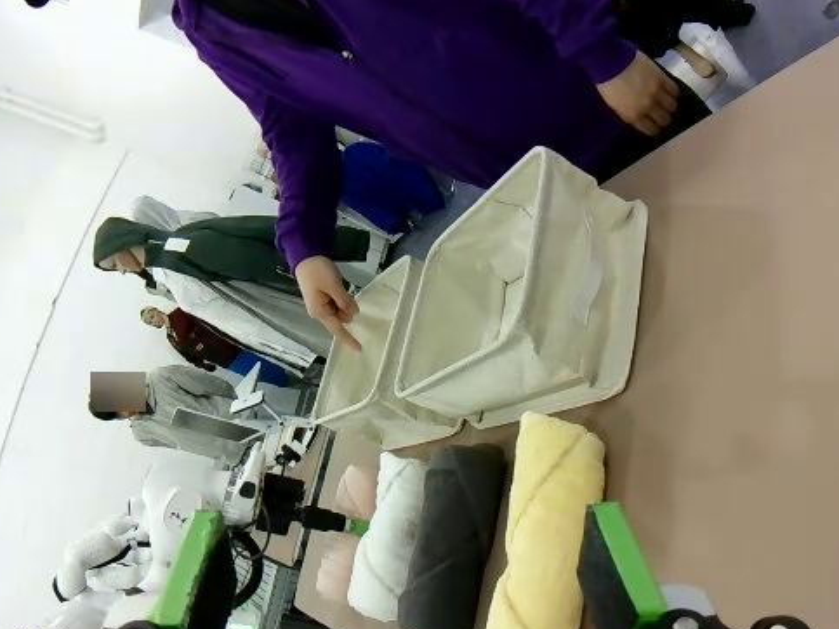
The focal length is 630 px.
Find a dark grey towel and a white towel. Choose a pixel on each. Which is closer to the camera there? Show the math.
Dark grey towel: at (464, 480), depth ≈ 65.4 cm
White towel: at (379, 572), depth ≈ 74.4 cm
Depths: 65.4 < 74.4
Closer: dark grey towel
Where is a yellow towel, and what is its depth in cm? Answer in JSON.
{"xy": [534, 619], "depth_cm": 46.5}
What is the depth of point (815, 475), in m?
0.349
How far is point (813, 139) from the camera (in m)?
0.429
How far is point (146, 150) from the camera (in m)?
5.031
